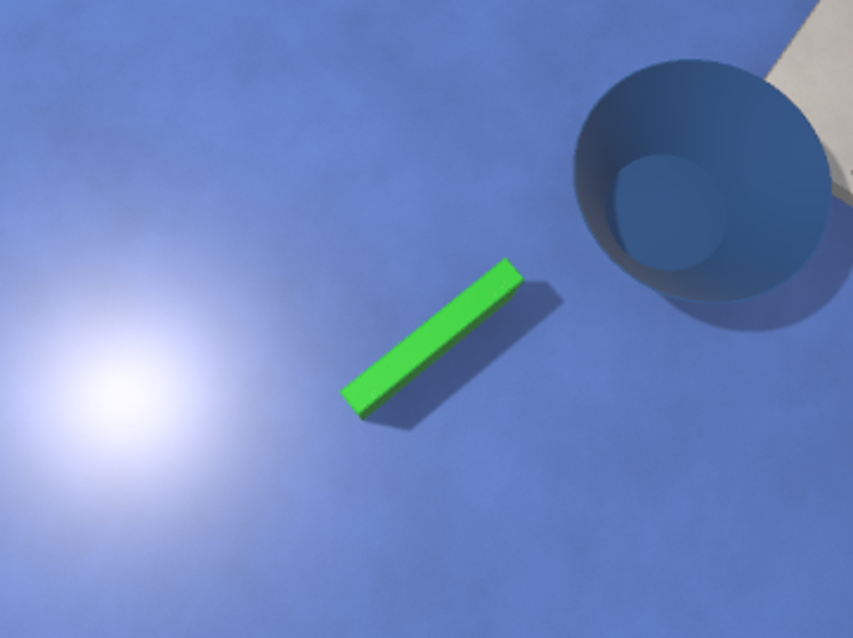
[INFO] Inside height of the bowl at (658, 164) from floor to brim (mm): 51 mm
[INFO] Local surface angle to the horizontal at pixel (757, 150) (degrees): 63 deg
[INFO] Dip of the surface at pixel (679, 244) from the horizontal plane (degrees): 0 deg
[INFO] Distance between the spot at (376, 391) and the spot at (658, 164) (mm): 183 mm
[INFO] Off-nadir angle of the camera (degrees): 10 deg
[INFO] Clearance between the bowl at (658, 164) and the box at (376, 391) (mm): 34 mm
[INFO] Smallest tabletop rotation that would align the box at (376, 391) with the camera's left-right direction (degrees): 39 deg
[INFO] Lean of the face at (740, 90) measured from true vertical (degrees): 25 deg
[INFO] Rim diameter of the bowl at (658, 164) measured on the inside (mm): 109 mm
